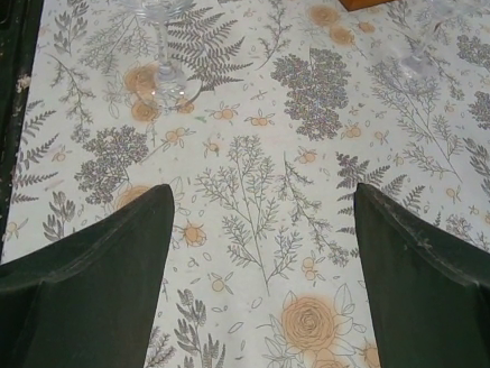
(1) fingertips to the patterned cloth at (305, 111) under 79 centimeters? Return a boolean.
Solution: true
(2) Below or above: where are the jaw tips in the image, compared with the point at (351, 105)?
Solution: below
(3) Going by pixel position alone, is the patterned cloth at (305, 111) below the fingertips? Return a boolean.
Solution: false
